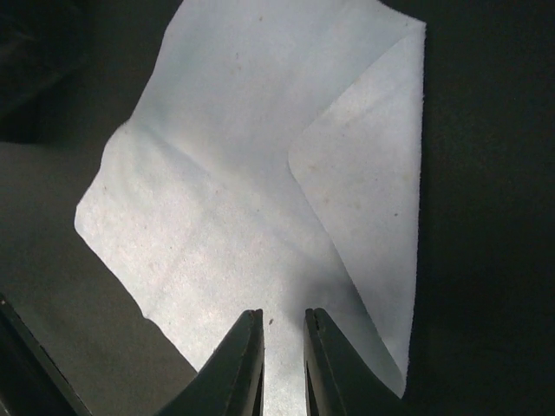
By my estimate, the point at (437, 389) is 9 centimeters from the camera.
From the viewpoint of this photo, the point at (201, 125) is 12 centimeters away.
The point at (408, 237) and the point at (124, 77) sit about 13 centimeters from each other.
The point at (493, 103) has a depth from the camera of 9 centimeters.
Measured from the camera, the point at (463, 257) is 9 centimeters away.
In camera coordinates, the point at (124, 77) has a depth of 14 centimeters.
From where the picture was taken, the point at (405, 241) is about 10 centimeters away.
